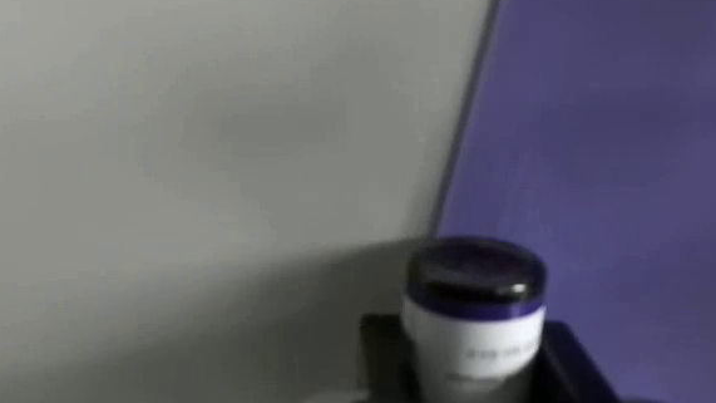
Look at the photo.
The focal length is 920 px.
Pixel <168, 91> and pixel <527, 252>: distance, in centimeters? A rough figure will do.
approx. 7 cm
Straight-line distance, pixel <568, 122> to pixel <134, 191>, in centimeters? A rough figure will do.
approx. 8 cm
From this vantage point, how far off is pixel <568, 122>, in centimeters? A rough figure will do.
approx. 16 cm
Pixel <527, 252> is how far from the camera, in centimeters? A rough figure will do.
approx. 16 cm
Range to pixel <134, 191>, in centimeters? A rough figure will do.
approx. 17 cm
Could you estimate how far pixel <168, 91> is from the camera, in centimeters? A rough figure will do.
approx. 16 cm
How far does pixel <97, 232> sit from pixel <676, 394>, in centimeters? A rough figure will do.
approx. 12 cm
